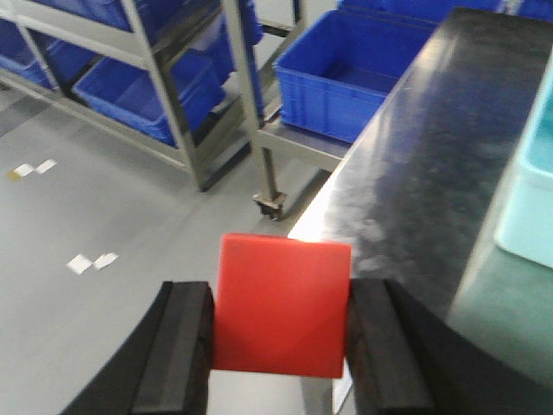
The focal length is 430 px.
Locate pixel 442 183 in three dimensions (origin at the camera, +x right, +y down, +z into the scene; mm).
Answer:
(164, -9, 425)

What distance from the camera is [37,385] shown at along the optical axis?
1.086m

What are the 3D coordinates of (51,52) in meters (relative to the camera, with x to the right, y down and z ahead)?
(-0.805, -0.502, 1.524)

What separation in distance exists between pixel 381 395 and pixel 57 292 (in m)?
1.385

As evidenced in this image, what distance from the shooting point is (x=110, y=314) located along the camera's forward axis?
1207 mm

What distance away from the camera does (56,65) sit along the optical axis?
5.044 feet

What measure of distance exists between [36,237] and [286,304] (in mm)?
1528

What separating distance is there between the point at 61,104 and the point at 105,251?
0.692 metres

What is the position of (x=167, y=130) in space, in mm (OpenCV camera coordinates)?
(-349, -197, 1347)

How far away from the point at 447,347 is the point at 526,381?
0.014 meters

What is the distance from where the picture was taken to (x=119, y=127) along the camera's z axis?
149.4cm

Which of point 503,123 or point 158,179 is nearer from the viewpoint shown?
point 503,123

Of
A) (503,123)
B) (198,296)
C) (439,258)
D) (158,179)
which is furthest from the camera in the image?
(158,179)

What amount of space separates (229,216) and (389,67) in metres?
0.678

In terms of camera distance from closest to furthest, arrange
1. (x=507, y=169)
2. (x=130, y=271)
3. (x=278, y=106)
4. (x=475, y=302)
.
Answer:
(x=475, y=302), (x=507, y=169), (x=278, y=106), (x=130, y=271)

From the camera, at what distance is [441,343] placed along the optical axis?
0.273 feet

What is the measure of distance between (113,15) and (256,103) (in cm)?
41.5

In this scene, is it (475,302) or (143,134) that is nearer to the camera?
(475,302)

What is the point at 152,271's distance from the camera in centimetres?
129.2

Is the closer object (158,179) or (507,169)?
(507,169)

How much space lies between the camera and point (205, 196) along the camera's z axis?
4.871 ft

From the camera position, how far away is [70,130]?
1.784 m

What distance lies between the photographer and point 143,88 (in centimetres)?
162.7
